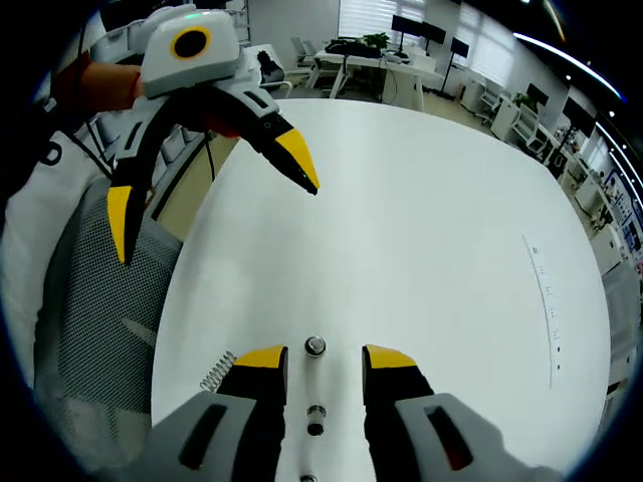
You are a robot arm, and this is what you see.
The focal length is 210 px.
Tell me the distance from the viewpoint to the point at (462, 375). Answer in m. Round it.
0.17 m.
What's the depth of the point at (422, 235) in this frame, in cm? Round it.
26 cm.
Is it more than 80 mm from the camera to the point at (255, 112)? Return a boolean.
True
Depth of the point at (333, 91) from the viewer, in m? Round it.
1.51 m.
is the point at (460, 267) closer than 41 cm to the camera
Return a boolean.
True
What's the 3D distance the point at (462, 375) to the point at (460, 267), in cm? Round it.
14 cm.
